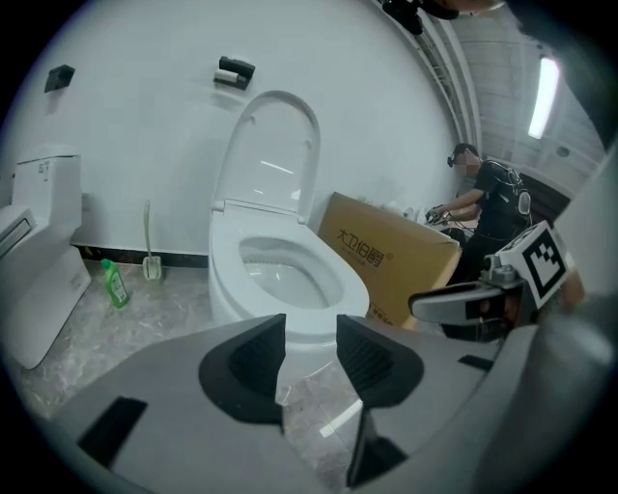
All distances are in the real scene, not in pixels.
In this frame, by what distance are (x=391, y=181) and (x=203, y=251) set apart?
164.8cm

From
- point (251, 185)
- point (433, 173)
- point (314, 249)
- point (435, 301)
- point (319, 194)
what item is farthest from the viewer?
point (433, 173)

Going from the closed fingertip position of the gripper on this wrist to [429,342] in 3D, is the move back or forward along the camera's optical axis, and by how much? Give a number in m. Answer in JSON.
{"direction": "back", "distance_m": 0.061}

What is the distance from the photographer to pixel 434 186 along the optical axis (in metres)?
1.799

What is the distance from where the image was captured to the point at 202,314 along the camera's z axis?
1.755 feet

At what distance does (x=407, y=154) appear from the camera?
46.97 inches

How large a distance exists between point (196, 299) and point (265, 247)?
19.21 inches

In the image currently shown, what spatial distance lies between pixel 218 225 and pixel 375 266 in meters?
0.669

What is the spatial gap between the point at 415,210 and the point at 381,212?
5.310 ft

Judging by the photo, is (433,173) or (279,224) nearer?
(279,224)

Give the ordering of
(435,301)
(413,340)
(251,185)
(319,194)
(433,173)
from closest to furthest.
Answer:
1. (413,340)
2. (435,301)
3. (251,185)
4. (319,194)
5. (433,173)

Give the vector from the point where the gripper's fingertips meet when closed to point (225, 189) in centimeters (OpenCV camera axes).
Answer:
(-31.2, -25.6, 34.5)

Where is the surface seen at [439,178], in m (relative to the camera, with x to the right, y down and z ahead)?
(2.122, -1.119, 1.820)

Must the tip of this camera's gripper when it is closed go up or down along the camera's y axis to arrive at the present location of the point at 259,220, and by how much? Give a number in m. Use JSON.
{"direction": "up", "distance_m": 0.145}

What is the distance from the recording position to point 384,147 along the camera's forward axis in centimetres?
101.7

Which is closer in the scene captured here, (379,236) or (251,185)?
(251,185)

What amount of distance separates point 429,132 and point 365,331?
2.297m

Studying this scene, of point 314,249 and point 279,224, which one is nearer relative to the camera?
point 314,249

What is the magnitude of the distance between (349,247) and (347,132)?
768 mm

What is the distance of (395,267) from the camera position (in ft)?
1.957

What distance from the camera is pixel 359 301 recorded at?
0.268 m

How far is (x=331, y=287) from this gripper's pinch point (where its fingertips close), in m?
0.269

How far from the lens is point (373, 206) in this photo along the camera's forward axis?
2.345 ft

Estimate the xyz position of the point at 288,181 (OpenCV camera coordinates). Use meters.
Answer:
(-0.097, -0.272, 0.578)

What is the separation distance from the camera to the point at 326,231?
100.1 cm

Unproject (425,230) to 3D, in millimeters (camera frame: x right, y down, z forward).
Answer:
(462, -67, 503)

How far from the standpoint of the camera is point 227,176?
44.3 centimetres
